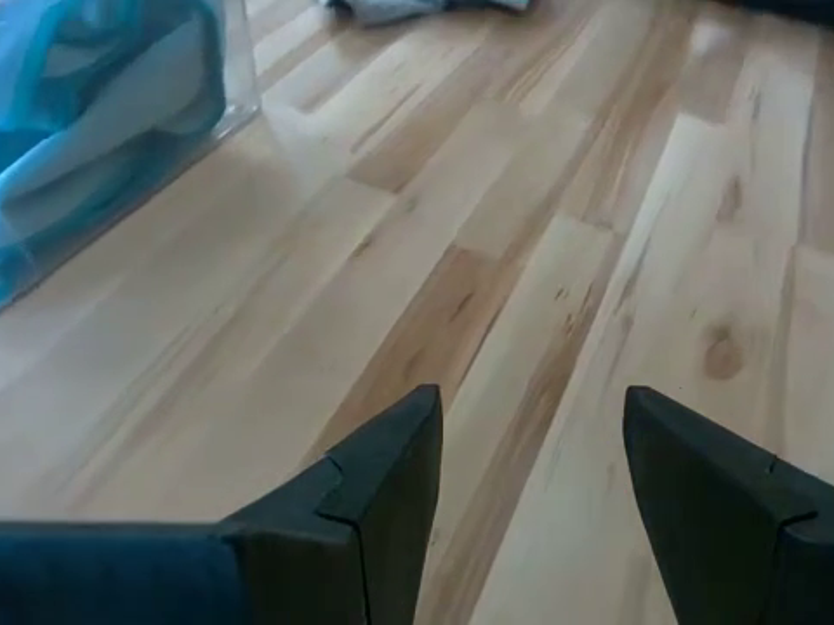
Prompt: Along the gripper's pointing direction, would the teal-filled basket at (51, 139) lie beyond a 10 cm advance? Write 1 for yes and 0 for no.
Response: 1

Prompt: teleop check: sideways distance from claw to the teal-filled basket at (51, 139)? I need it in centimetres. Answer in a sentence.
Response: That's 21.1 cm left.

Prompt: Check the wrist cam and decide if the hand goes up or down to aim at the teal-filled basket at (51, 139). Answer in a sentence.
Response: I'd say up.

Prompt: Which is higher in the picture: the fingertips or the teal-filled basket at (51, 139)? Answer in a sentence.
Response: The teal-filled basket at (51, 139) is higher in the picture.

